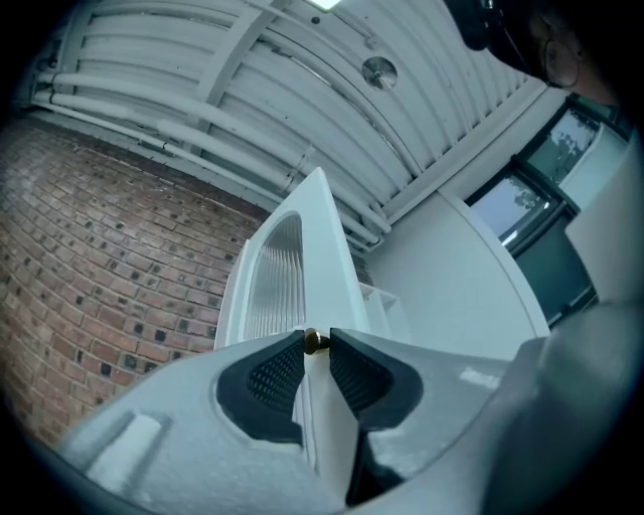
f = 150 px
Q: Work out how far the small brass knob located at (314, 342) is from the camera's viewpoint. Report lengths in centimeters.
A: 10.5 centimeters.
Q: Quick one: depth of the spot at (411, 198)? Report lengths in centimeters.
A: 134.7 centimeters.
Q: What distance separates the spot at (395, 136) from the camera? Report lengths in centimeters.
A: 100.9 centimeters.
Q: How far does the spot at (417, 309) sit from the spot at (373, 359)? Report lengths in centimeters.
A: 137.9 centimeters.
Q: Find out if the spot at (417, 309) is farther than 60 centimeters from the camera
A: Yes.
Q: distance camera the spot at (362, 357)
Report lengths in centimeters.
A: 7.1 centimeters.
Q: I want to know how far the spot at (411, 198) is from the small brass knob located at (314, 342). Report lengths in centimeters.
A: 167.2 centimeters.
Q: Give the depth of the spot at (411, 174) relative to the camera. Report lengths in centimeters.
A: 134.3 centimeters.
